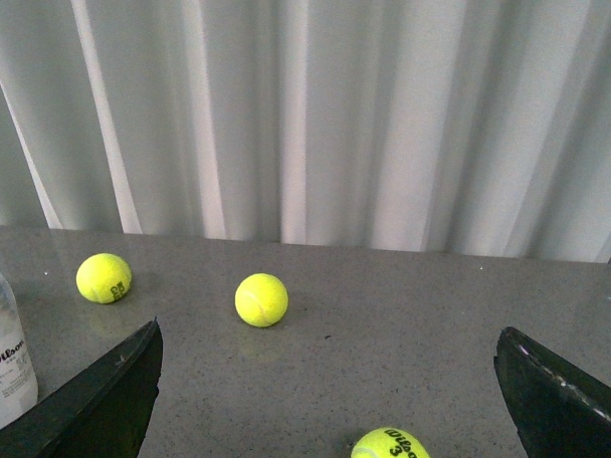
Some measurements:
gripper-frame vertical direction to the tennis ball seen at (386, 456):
down
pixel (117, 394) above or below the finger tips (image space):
below
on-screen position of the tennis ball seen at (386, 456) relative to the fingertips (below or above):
below
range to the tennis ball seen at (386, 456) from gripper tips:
25.3 cm
